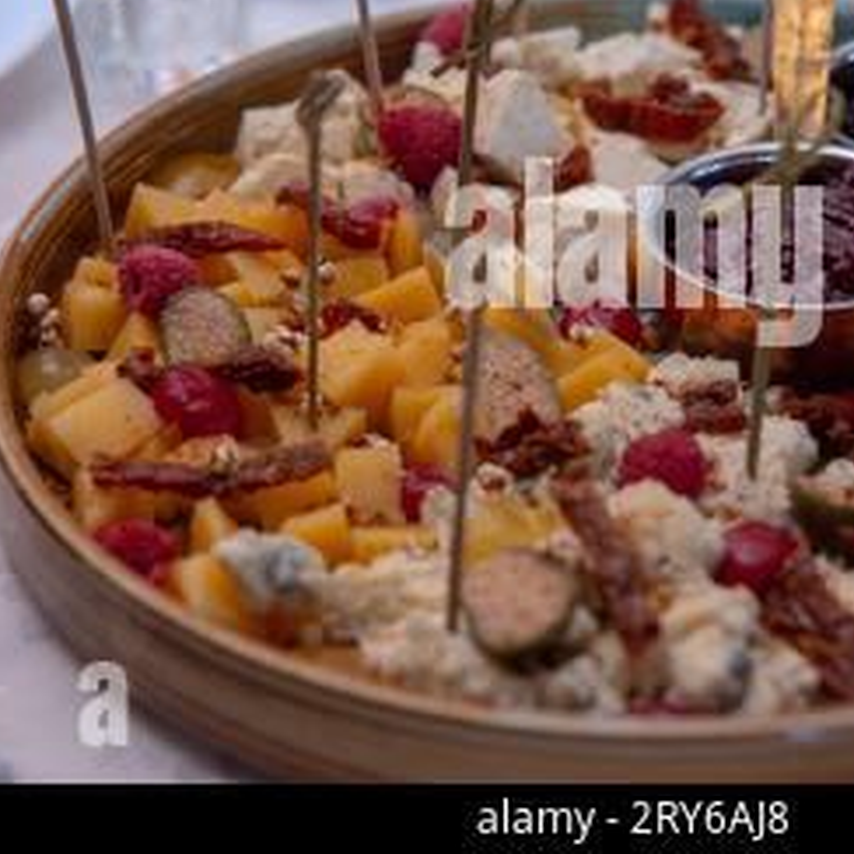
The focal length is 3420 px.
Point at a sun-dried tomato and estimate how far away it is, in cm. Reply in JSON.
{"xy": [218, 477], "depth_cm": 77.4}
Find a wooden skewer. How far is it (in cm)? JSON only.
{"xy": [764, 75], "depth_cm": 93.5}
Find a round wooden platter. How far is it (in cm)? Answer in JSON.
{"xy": [596, 750], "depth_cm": 69.7}
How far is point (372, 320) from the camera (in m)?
0.842
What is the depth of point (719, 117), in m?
0.932
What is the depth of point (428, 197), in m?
0.906
